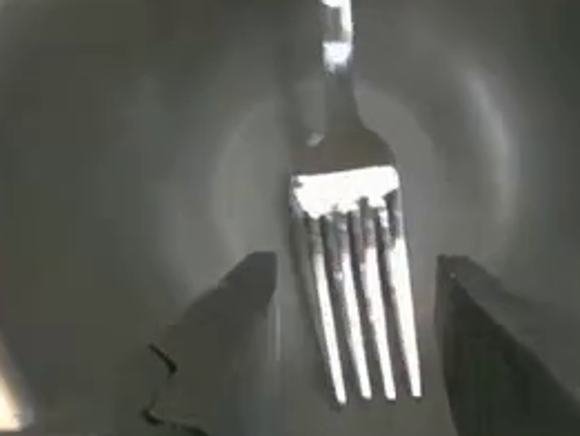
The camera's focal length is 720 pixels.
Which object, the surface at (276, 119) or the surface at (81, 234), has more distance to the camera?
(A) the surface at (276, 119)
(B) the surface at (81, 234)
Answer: (A) the surface at (276, 119)
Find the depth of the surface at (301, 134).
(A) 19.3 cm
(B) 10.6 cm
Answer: (A) 19.3 cm
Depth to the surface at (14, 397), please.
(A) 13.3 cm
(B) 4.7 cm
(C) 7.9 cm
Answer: (A) 13.3 cm
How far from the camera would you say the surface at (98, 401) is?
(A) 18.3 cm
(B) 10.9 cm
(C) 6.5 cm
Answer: (C) 6.5 cm
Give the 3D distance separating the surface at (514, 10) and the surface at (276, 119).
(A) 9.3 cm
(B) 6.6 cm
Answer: (B) 6.6 cm
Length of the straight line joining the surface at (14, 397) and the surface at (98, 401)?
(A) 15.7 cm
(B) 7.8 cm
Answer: (B) 7.8 cm
